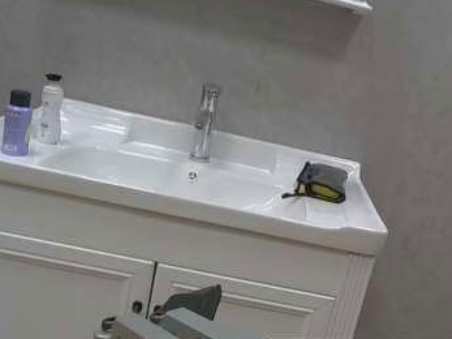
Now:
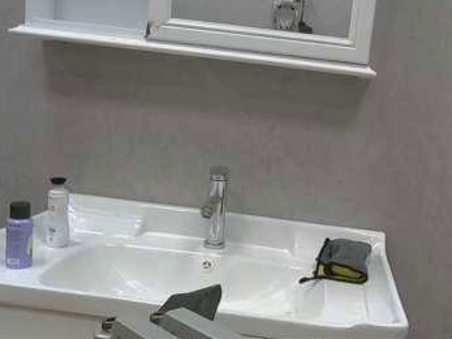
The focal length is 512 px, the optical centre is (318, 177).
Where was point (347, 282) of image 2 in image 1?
[326, 200]
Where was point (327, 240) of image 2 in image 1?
[307, 164]
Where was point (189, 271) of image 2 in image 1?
[175, 179]
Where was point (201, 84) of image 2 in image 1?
[199, 0]
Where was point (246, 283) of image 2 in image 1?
[230, 195]
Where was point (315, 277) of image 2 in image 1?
[297, 194]
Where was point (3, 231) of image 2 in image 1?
[1, 118]
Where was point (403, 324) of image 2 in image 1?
[383, 230]
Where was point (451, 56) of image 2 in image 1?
[439, 2]
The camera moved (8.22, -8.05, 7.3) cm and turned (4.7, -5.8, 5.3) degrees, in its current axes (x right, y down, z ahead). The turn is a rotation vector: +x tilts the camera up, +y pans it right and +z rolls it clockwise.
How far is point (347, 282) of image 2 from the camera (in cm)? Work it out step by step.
In image 1: (326, 200)
Lens distortion: small
Corrected for the turn = (326, 200) rotated by (-4.7, 5.8, -5.3) degrees = (382, 239)
Disparity in y = 239 - 282 = -43 px
Pixels from centre = 239 - 177 = 62 px
Depth = (focal length · move down - pixels from centre · move ahead) / disparity = (512 · (-8.05) - 62 · 7.3) / (-43) = (-4121.6 - 452.6) / (-43) = -4574.2 / (-43) = 106.4 cm
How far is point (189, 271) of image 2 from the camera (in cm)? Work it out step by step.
In image 1: (175, 179)
Lens distortion: small
Corrected for the turn = (175, 179) rotated by (-4.7, 5.8, -5.3) degrees = (232, 231)
Disparity in x = 232 - 189 = 43 px
Pixels from centre = 232 - 318 = -86 px
Depth = (focal length · move right - pixels from centre · move ahead) / disparity = (512 · 8.22 - (-86) · 7.3) / 43 = (4208.64 - (-627.8)) / 43 = 4836.44 / 43 = 112.5 cm
